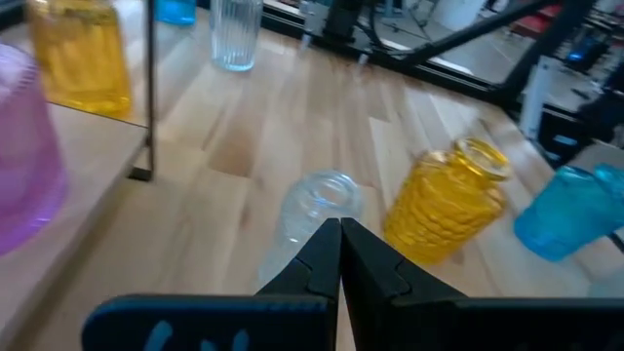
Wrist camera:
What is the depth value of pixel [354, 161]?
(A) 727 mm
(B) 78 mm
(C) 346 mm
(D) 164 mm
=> C
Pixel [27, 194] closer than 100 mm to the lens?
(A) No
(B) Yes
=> A
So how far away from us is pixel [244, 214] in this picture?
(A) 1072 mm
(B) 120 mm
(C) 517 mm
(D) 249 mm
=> D
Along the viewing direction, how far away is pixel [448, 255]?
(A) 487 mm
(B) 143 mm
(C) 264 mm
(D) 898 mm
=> C
